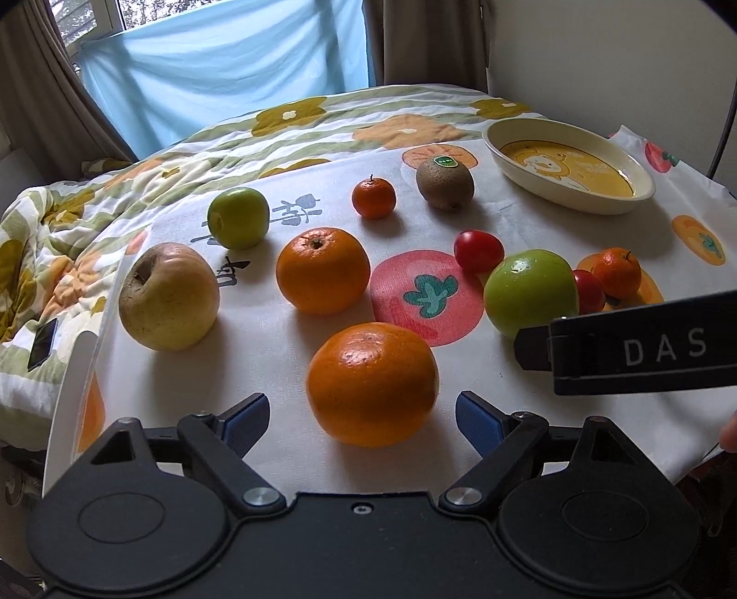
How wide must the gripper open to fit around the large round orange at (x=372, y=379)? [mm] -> 57 mm
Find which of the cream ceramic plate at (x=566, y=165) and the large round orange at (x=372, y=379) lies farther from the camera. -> The cream ceramic plate
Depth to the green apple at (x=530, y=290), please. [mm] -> 164 mm
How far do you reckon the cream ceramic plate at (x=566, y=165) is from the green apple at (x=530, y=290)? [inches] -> 10.4 in
